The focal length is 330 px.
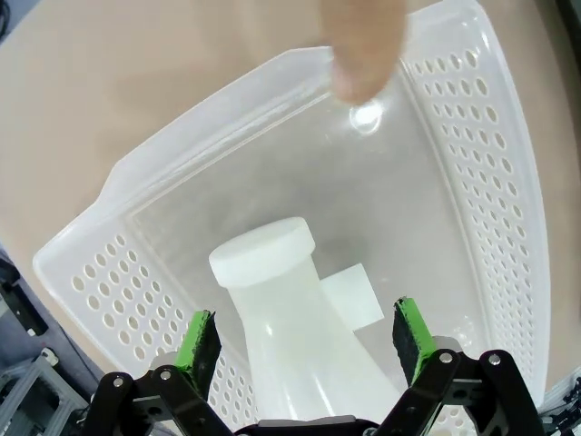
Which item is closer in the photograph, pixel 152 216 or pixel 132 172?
pixel 132 172

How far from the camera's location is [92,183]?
179mm

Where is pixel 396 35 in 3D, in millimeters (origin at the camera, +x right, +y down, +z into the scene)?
(57, -100, 152)

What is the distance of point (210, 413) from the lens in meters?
0.077

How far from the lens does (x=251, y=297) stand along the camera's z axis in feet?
0.493

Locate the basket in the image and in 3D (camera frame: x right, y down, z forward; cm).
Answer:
(508, 181), at (9.8, -1.8, 12.5)

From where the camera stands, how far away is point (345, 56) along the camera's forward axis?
0.516 feet

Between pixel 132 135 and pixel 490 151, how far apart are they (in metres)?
0.186

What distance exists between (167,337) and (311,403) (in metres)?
0.091

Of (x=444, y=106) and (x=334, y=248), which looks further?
(x=334, y=248)

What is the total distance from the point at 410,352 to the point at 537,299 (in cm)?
9.2

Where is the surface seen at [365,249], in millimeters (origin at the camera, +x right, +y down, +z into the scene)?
(47, 17, 199)

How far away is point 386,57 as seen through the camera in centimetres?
15.7

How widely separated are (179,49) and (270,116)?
6.4cm

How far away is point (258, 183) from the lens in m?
0.182

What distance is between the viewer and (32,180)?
176 millimetres

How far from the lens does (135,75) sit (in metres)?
0.157
